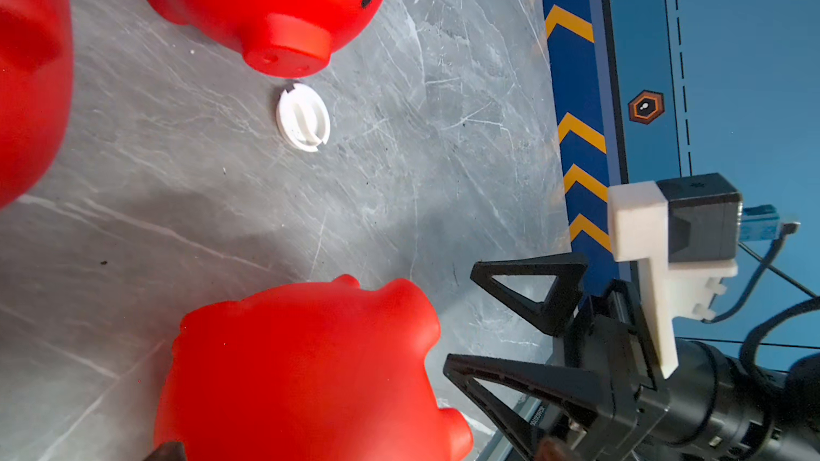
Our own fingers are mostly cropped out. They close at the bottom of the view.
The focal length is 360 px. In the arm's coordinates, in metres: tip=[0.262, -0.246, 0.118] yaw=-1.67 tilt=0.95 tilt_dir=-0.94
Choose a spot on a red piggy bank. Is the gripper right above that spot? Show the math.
Red piggy bank: at (297, 405)
Spot straight below the gripper: (350, 454)
Offset right in the picture ~ -0.008 m
Offset up in the picture ~ 0.011 m
Picture right, in the arm's axes = (cos(yaw), sin(yaw)) = (cos(-1.67), sin(-1.67)) = (-0.099, -0.995)
Picture up, in the arm's axes = (-sin(yaw), cos(yaw)) = (0.995, -0.099)
Move = offset right * picture right + offset up * picture up = -0.008 * (-0.099, -0.995) + 0.011 * (0.995, -0.099) = (0.012, 0.007) m
Goal = tip + move = (0.262, -0.246) + (0.012, 0.007) = (0.274, -0.239) m
Length of the move = sqrt(0.012**2 + 0.007**2) = 0.014 m
Lined up (within 0.02 m)? 0.014 < 0.02, so yes
